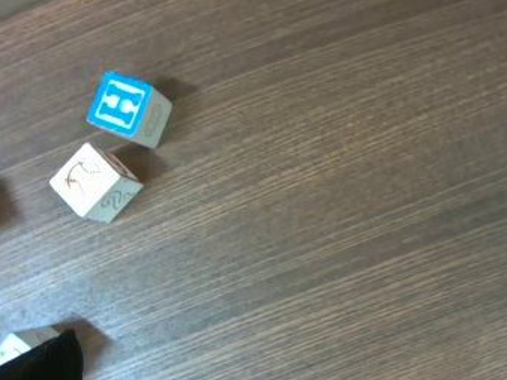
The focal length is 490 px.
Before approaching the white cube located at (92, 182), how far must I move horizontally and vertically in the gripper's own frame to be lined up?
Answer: Move the gripper 12cm left and 4cm down.
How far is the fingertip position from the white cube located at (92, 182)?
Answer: About 21cm straight-line.
